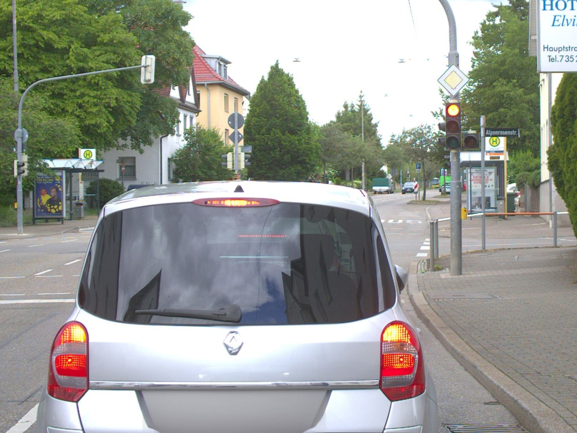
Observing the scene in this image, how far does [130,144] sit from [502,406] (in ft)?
213

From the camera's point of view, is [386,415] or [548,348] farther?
[548,348]

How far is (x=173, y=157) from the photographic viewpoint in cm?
7935

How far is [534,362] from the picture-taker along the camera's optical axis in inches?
411

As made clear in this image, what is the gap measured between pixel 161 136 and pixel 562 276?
50.4m

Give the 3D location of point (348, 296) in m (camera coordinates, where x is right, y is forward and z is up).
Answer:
(0.24, 4.91, -0.32)

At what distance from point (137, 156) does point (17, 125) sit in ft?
94.9

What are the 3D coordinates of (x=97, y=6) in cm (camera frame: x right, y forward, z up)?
(-1028, 6651, 1121)

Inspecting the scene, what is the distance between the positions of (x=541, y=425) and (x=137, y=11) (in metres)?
61.0

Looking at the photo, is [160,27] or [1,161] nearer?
[1,161]

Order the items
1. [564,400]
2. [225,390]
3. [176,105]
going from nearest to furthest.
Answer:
[225,390] < [564,400] < [176,105]

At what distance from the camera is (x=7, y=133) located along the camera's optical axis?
4879 centimetres

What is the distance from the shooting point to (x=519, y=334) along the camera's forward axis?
12.4m

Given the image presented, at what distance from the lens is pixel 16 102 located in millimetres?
51964

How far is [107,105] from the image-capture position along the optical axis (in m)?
63.2

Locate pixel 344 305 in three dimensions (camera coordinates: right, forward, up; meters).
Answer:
(0.22, 4.92, -0.35)

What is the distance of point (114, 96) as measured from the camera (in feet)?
204

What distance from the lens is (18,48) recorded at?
6169 centimetres

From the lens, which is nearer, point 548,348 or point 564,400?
point 564,400

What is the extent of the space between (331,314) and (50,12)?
60023 millimetres

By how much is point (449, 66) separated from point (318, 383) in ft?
55.8

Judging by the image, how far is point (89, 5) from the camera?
6365cm

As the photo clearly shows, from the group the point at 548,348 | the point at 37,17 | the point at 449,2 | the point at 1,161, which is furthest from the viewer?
the point at 37,17
